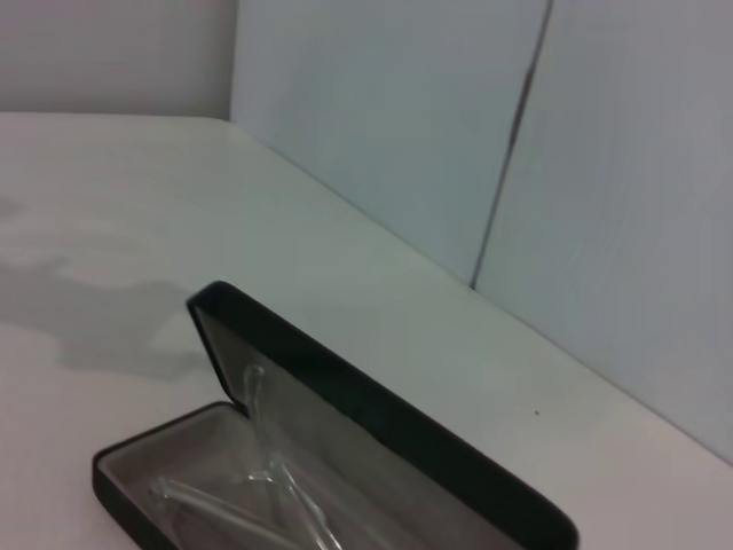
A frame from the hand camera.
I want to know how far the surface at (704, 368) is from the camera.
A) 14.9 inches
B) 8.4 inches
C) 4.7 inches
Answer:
A
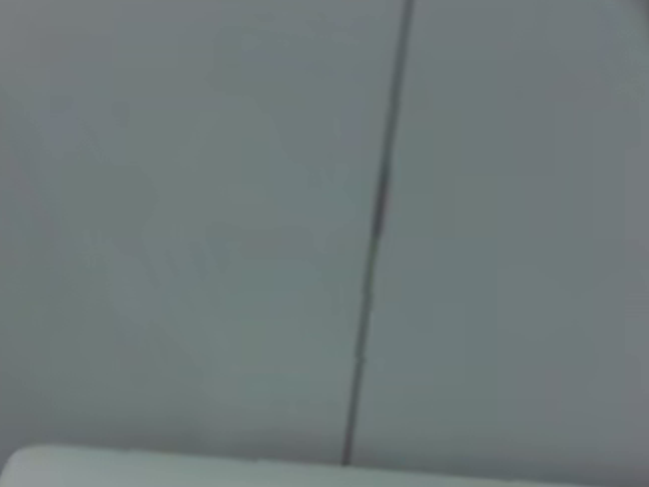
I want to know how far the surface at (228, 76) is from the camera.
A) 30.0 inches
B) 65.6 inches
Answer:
A
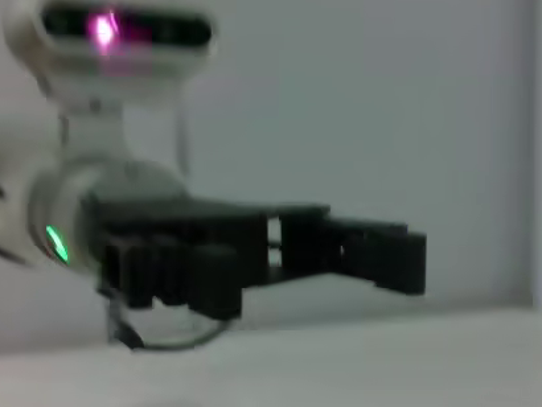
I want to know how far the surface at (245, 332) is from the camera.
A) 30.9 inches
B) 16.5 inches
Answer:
A
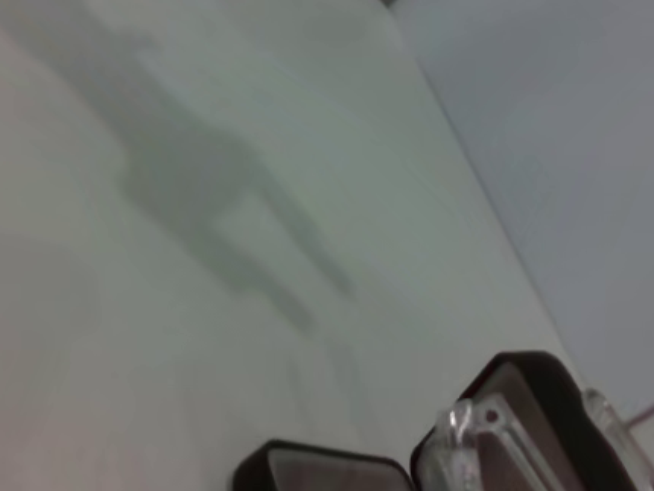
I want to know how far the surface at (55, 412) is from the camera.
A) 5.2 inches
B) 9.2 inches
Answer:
B
